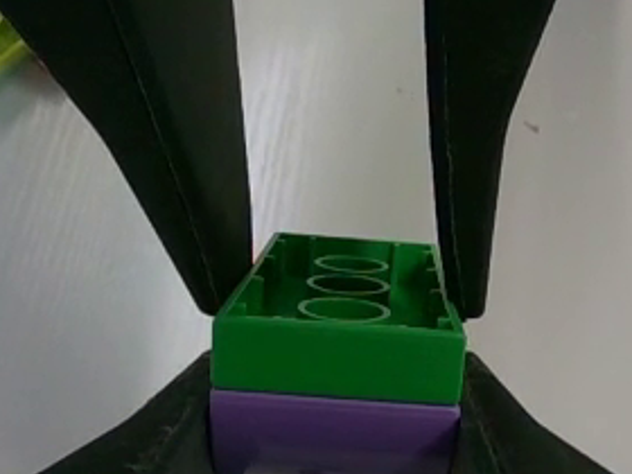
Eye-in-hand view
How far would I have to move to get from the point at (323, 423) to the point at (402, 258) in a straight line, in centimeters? 6cm.
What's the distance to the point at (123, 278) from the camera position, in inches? 13in.
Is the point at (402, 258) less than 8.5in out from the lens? Yes.
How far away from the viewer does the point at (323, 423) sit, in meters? 0.11m.
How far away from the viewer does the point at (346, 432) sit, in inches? 4in.
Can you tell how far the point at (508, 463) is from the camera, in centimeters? 9cm.
